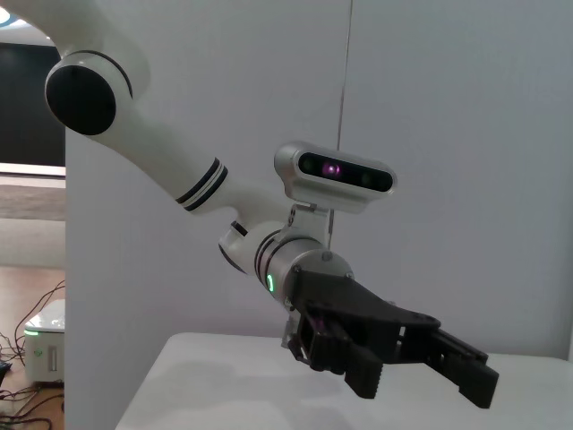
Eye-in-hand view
how far is the point at column 508, row 108 from the point at column 167, row 224 in real life
Give it in cm.
49.8
how far is the point at column 506, row 270 from the point at column 509, row 342 in real life
Give it in cm.
11.0
how far is the point at column 496, row 167 from the point at column 496, row 180 in real life
Give it in cm.
1.9
What's the camera's distance to the point at column 509, row 342 in cm?
80.9
What's the distance from my viewpoint to the point at column 496, row 180 in cm?
76.9
For this image, determine the depth of the point at column 169, row 225. Give it in cm.
76.4
What distance separates the point at column 496, row 167 from the camera in cm?
76.6
Estimate how far from the lens the point at column 508, row 108 is. Give it in cm.
75.2
